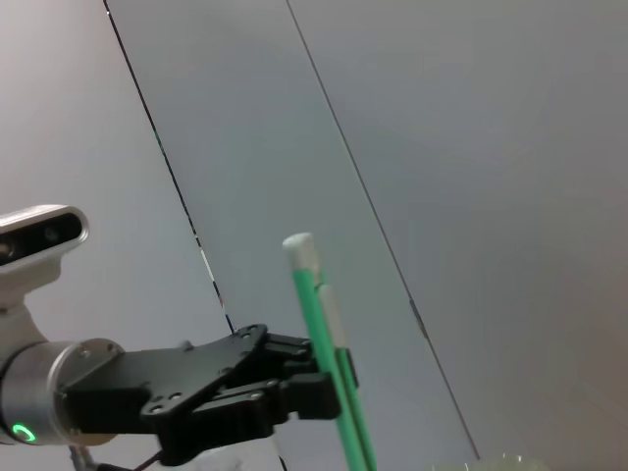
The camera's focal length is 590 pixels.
[request] Is the spot at (90, 234) nearer the camera than the spot at (499, 78), or is it the reverse?
[reply] The spot at (499, 78)
[request] Which is farther away in this picture, the spot at (557, 263) or the spot at (285, 264)?
[reply] The spot at (285, 264)
[request] Guess how far the spot at (340, 82) is from the lens. Give it in centimeters.
[reply] ~68.7 centimeters
[request] what is distance of the spot at (369, 265) to the camera
Give it in centimeters.
[reply] ~72.1 centimeters
[request] The spot at (416, 176) is how far from the camera in centimeters?
[reply] ~63.7 centimeters
[request] Give the 3D distance separating the spot at (285, 264) and the spot at (499, 78). Give it in centimeters.
[reply] ~41.4 centimeters
